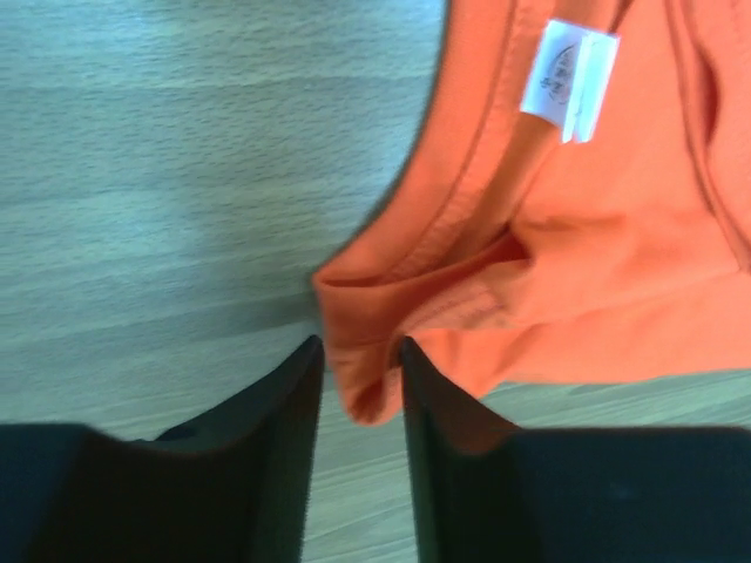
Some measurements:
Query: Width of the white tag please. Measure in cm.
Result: 2.1
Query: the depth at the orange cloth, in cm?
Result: 14.7
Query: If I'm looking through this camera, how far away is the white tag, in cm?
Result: 12.2
